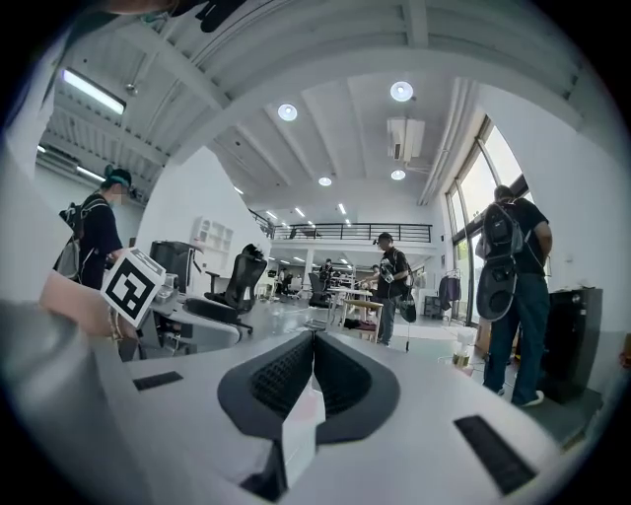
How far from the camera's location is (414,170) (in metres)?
4.550

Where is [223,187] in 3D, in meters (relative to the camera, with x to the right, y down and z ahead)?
(-2.511, -1.820, 3.451)

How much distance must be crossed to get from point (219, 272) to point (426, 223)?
7732mm

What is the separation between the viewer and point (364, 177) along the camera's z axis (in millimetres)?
6231

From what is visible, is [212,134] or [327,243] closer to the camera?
[212,134]

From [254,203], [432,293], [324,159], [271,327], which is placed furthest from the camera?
[254,203]

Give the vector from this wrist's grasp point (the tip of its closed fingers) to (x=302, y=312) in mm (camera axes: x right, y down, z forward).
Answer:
(-358, 1471, 3687)

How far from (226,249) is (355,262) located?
5497mm

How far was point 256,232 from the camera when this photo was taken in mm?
4827

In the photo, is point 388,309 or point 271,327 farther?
point 271,327

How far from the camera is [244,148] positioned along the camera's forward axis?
5050 mm

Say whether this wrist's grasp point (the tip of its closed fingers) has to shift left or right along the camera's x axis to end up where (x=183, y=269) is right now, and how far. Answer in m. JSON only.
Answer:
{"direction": "left", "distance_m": 1.951}

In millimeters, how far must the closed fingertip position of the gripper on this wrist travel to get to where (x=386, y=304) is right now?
2133

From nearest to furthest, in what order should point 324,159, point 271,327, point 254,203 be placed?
1. point 271,327
2. point 324,159
3. point 254,203

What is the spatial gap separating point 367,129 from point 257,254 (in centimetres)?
535.7

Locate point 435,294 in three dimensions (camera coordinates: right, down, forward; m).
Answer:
(4.354, 1.443, 4.474)

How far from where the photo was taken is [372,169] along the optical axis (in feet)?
18.440

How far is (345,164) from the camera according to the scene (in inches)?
223.99

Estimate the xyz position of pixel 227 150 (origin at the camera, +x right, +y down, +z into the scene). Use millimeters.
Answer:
(-3838, -4530, 5086)

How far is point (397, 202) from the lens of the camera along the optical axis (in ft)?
19.457

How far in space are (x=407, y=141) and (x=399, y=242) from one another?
3689mm

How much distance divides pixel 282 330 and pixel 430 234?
6659 millimetres

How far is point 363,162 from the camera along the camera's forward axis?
5441 millimetres

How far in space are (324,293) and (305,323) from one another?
78.2 cm

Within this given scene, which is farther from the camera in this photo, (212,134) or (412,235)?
(412,235)

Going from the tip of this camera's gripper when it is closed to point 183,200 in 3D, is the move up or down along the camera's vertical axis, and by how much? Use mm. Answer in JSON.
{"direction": "up", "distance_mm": 1208}

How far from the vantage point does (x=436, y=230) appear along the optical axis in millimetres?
4961
